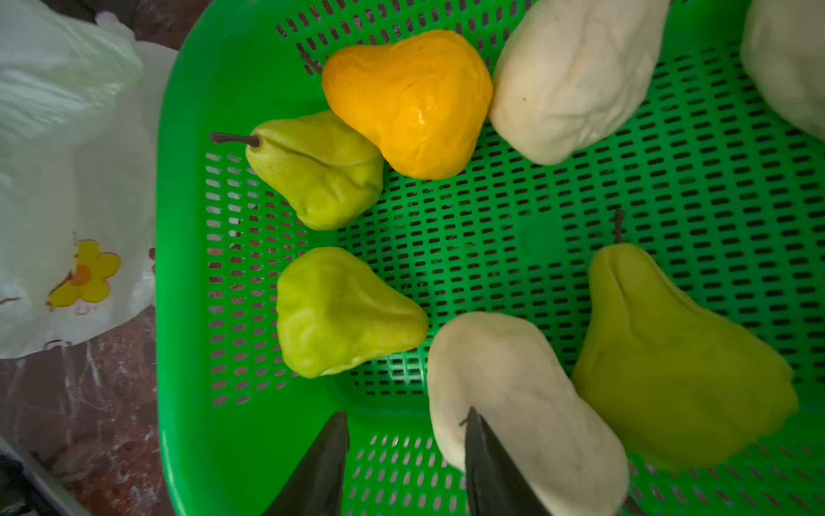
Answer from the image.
- hand lateral shift for the cream pear at pixel (521, 384): Right by 0.045 m.
- fingertips to the cream pear at pixel (521, 384) along approach axis: 0.018 m.
